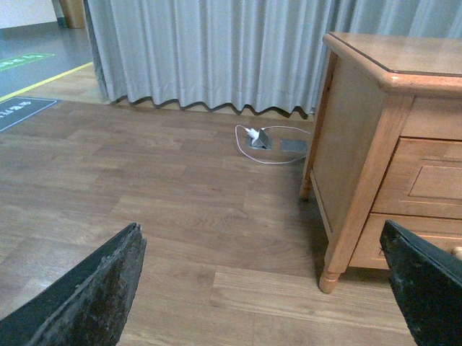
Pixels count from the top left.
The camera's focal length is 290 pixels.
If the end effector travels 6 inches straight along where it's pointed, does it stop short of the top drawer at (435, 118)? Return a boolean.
true
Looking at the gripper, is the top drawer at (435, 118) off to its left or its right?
right
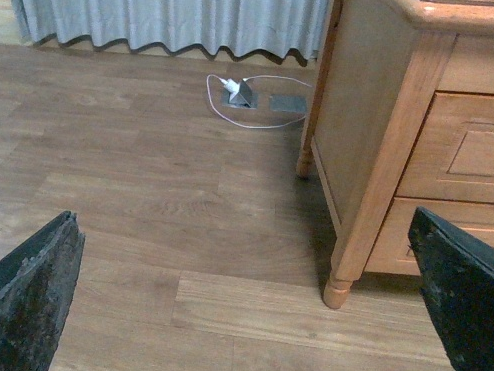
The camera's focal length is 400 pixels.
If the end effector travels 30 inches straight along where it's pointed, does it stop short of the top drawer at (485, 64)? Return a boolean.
false
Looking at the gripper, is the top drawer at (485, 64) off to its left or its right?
right
